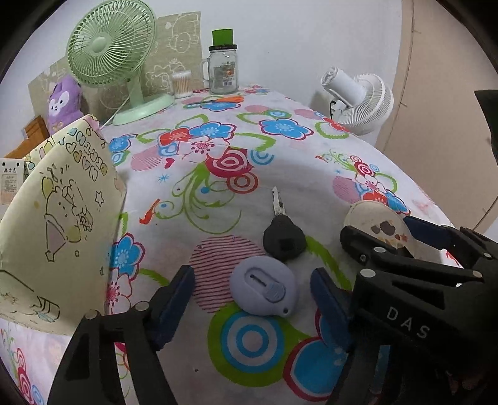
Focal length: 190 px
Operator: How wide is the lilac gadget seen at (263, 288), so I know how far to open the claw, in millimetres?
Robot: around 41 millimetres
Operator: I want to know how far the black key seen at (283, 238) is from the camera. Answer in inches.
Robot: around 5.4 inches
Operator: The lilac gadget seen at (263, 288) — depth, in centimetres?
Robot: around 10.7 centimetres
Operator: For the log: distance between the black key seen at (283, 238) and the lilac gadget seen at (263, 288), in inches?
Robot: around 1.7 inches
